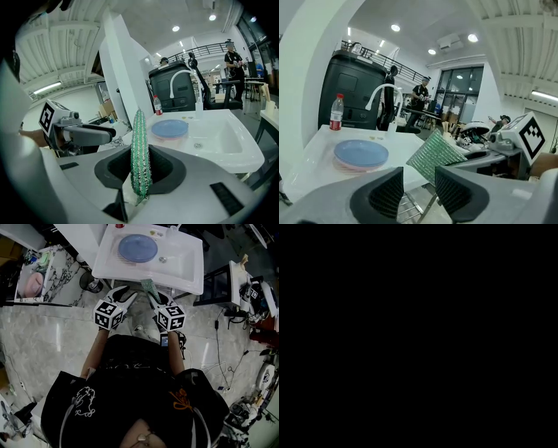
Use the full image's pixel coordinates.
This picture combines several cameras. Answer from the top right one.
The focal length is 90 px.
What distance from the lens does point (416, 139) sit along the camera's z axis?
2.413 feet

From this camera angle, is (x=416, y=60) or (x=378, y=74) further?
(x=416, y=60)

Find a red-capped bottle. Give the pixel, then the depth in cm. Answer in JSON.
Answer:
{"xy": [336, 113], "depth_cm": 38.0}

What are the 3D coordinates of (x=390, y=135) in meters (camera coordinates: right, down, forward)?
(-0.198, 0.161, 0.609)

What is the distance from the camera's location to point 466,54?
4766 millimetres

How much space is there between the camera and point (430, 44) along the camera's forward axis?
5491 mm

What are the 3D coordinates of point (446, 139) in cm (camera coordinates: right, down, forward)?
(32.5, 31.3, 99.2)

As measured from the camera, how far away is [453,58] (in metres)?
5.50

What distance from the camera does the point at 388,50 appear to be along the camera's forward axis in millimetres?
5624

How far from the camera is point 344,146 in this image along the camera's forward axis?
356 mm

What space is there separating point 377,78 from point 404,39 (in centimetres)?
630.5

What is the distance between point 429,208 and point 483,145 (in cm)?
85.3

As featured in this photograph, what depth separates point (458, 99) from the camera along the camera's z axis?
18.929 feet

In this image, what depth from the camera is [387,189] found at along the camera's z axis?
68 millimetres

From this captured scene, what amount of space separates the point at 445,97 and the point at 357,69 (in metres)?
6.45

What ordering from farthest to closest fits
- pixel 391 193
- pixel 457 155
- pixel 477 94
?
pixel 477 94 > pixel 457 155 > pixel 391 193

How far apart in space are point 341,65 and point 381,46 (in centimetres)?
649.2

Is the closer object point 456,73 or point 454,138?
point 454,138
